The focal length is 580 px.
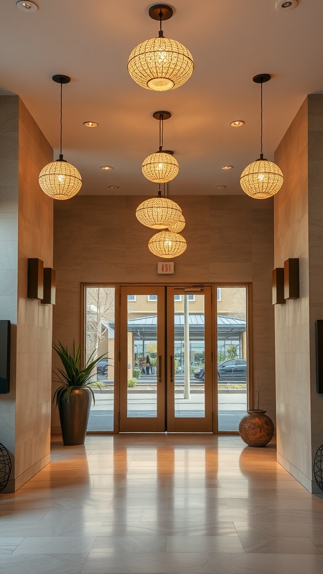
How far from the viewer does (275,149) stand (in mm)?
7395

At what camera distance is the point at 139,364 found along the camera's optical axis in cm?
930

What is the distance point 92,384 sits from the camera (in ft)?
30.3

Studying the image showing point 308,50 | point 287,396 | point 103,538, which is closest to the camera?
point 103,538

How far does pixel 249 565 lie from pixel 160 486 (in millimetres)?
2091

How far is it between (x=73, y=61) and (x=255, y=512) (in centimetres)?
416

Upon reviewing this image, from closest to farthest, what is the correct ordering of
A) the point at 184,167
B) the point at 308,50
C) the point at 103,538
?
the point at 103,538, the point at 308,50, the point at 184,167

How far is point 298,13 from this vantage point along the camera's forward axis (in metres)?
4.30

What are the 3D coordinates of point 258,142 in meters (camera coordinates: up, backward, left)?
(1.79, -7.09, -1.19)

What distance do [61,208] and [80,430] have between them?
3587 millimetres

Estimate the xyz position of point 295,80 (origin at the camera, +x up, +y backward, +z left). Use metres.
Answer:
(1.94, -5.40, -1.26)

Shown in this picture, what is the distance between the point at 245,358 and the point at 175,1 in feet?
20.4

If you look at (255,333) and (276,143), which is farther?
(255,333)

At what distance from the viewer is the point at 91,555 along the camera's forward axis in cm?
378

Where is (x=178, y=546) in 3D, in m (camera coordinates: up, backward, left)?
(-1.78, -3.95, -0.12)

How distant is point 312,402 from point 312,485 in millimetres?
758

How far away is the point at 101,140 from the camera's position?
7.00 meters

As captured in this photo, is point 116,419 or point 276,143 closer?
point 276,143

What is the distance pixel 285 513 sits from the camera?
4754 millimetres

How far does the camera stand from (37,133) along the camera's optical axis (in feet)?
21.3

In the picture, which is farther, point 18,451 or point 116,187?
point 116,187

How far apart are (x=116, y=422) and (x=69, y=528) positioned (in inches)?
192

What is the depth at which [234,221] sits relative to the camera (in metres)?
9.39
